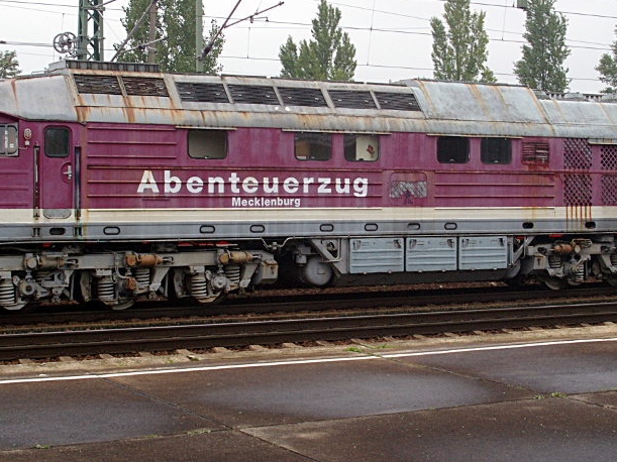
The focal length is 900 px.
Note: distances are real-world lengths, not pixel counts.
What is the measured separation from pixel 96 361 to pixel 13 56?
50.3m

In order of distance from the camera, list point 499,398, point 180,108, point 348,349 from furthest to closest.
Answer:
point 180,108 > point 348,349 > point 499,398

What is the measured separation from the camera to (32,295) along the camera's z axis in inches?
571

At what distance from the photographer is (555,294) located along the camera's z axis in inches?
744

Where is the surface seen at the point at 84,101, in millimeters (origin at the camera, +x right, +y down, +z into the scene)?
(-3606, -2088, 14456)

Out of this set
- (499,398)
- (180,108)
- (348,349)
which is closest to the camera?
(499,398)

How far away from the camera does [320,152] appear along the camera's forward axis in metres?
16.2

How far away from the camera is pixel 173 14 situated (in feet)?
152

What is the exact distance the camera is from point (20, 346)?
1178cm

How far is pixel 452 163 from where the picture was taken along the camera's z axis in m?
17.3

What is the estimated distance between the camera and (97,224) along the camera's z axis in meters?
14.6

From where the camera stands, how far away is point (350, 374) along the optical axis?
34.6 feet

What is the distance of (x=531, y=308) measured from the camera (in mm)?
16185

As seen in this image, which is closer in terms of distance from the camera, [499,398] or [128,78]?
[499,398]

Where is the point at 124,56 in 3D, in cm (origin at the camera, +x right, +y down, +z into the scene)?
(-884, -838, 4317)

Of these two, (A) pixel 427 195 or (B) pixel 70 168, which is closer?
(B) pixel 70 168

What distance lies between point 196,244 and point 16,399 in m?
6.73

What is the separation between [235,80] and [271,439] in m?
9.26

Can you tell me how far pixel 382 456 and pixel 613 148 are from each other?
1337cm

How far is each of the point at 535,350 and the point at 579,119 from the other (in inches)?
315

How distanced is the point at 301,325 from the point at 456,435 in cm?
661

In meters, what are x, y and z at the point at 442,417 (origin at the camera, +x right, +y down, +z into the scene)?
(1.27, 1.76, 8.59)

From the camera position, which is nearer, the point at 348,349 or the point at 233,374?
the point at 233,374
